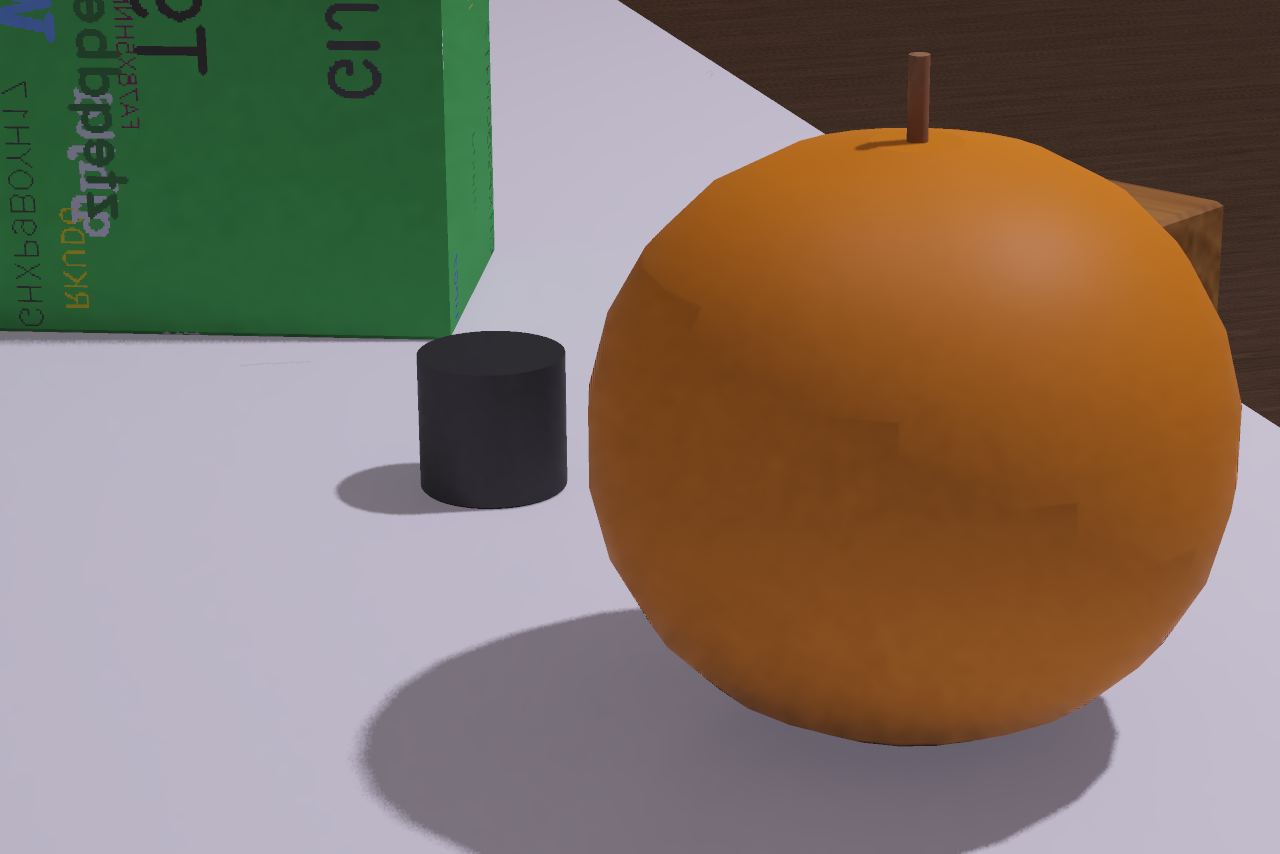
Of the surface at (804, 794) and the cap at (492, 419), which is a longer way from the camera?
The cap at (492, 419), I'd say.

What distance is the surface at (700, 595) from the camera at?
32.7cm.

Determine whether the surface at (475, 126) is positioned farther from the camera than the surface at (655, 642). Reply YES or NO.
YES

Is distance camera to the surface at (867, 606) smaller than 54cm? Reply YES or NO.
YES

distance camera the surface at (919, 16)
466.5cm, roughly.

